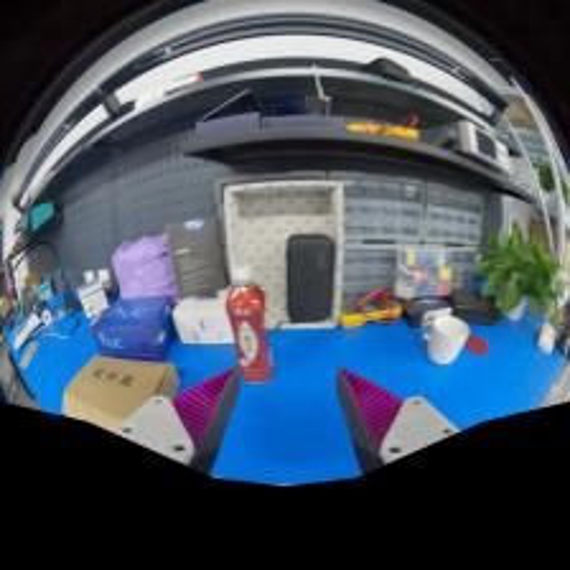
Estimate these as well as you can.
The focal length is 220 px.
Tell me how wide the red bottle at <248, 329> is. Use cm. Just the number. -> 4.5
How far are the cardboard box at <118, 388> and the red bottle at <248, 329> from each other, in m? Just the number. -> 0.266
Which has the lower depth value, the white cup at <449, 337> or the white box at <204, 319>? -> white cup
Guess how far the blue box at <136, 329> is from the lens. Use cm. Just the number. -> 38.2
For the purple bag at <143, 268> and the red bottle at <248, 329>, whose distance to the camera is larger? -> purple bag
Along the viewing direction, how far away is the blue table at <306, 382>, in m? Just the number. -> 0.387
